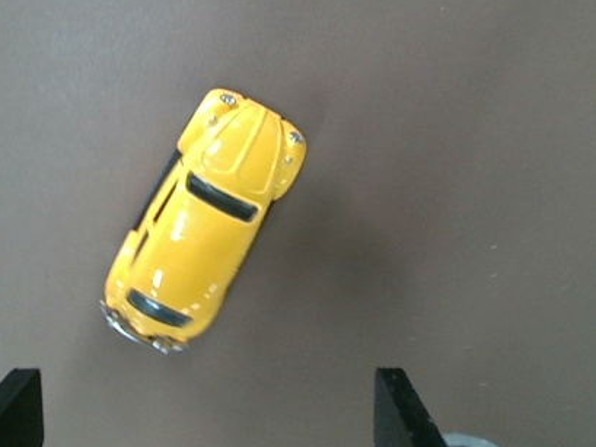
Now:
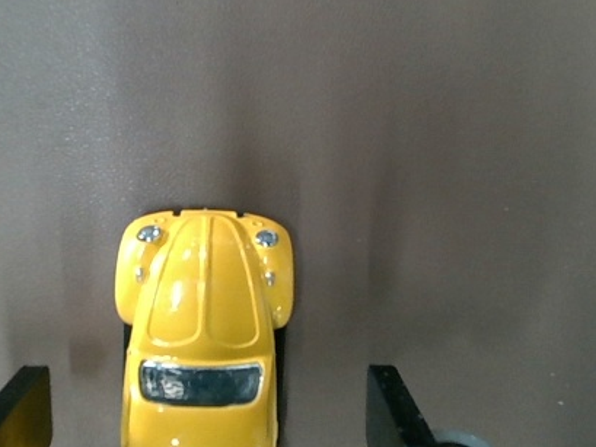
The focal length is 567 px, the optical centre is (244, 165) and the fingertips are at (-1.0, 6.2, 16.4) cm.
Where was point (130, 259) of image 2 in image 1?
[209, 108]
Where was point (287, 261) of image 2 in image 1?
[300, 157]
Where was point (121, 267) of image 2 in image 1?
[201, 110]
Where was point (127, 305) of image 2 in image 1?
[188, 138]
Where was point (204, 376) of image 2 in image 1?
[223, 196]
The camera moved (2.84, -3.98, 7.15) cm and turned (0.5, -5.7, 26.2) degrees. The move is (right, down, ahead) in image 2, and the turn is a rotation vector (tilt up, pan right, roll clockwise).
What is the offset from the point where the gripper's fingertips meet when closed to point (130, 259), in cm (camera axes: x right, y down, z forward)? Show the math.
Same point in image 1: (209, 108)
Lens distortion: small
Corrected for the turn = (209, 108) rotated by (-0.5, 5.7, -26.2) degrees = (243, 122)
Shift in y = 122 - 259 = -137 px
Pixels from centre = 122 - 165 = -43 px
Depth = (focal length · move down - pixels from centre · move ahead) / shift = (567 · (-3.98) - (-43) · 7.15) / (-137) = (-2256.66 - (-307.45)) / (-137) = -1949.21 / (-137) = 14.2 cm
Right of the camera = (x - centre x) · depth / focal length = (130 - 244) · 14.2 / 567 = -2.9 cm
Down from the camera = (y - centre y) · depth / focal length = (259 - 165) · 14.2 / 567 = 2.4 cm
From the fingertips = (right, down, depth) - fingertips = (-2.9, 2.4, 14.2) - (-1.0, 6.2, 16.4) = (-1.9, -3.8, -2.2) cm
Between the fingers? no
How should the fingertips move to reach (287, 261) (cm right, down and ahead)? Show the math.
Same point in image 1: (300, 157)
Lens distortion: small
Corrected for the turn = (300, 157) rotated by (-0.5, 5.7, -26.2) degrees = (347, 125)
Shift in y = 125 - 261 = -136 px
Pixels from centre = 125 - 165 = -40 px
Depth = (focal length · move down - pixels from centre · move ahead) / shift = (567 · (-3.98) - (-40) · 7.15) / (-136) = (-2256.66 - (-286)) / (-136) = -1970.66 / (-136) = 14.5 cm
Right of the camera = (x - centre x) · depth / focal length = (287 - 244) · 14.5 / 567 = 1.1 cm
Down from the camera = (y - centre y) · depth / focal length = (261 - 165) · 14.5 / 567 = 2.5 cm
From the fingertips = (right, down, depth) - fingertips = (1.1, 2.5, 14.5) - (-1.0, 6.2, 16.4) = (2.1, -3.7, -1.9) cm
Between the fingers? no
